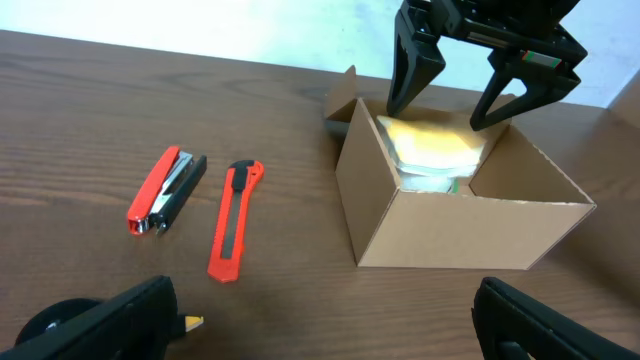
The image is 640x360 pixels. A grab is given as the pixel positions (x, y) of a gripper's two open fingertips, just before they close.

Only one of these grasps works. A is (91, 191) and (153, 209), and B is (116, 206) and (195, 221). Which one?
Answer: B

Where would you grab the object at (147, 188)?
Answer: [[138, 186], [199, 198]]

